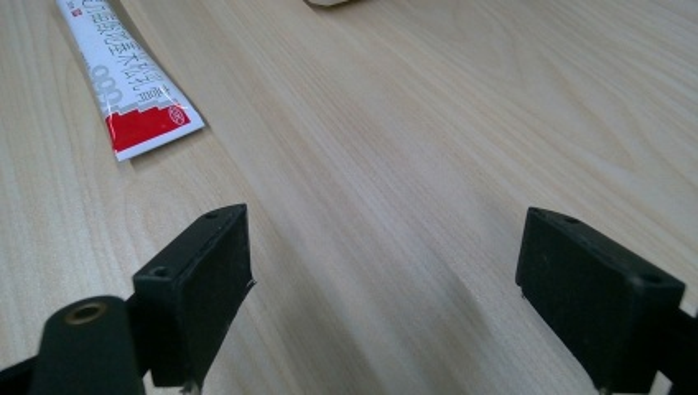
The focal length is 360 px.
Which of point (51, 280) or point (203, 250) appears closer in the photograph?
point (203, 250)

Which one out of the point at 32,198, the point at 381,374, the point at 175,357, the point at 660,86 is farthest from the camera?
the point at 660,86

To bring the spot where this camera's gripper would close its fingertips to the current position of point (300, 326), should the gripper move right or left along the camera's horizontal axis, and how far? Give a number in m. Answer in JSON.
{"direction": "left", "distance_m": 0.024}

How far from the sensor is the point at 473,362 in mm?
110

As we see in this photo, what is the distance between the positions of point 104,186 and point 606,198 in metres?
0.194

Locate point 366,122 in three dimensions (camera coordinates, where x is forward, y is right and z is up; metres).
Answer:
(0.153, 0.008, 0.032)

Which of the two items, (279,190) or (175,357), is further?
(279,190)

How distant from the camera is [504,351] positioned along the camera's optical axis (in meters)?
0.112

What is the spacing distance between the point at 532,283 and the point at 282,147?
0.333ft

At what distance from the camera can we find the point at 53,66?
16.4cm

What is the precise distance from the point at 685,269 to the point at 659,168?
43 mm

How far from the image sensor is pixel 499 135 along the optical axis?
0.152 meters

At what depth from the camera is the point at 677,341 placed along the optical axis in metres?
0.060

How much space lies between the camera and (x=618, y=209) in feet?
0.448

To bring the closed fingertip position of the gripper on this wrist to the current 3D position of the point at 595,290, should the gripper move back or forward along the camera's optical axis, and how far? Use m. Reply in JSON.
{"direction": "back", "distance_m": 0.044}

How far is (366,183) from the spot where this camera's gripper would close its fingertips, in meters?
0.029

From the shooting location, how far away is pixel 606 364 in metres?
0.067

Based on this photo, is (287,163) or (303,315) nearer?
(303,315)

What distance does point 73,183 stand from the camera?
0.136m

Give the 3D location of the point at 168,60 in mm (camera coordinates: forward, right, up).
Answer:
(168, -85, 65)

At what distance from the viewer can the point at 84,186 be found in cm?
13.5

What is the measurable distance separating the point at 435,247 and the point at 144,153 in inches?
4.70

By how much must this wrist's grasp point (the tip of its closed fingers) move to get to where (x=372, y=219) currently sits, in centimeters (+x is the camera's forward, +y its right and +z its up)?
(2.0, 0.0, -0.2)

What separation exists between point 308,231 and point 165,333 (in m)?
0.071

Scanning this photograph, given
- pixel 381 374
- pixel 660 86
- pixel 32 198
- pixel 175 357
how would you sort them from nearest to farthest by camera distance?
pixel 175 357 < pixel 381 374 < pixel 32 198 < pixel 660 86

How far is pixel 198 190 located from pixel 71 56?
0.102 metres

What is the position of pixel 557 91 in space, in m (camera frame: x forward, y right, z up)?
(0.164, 0.097, 0.049)
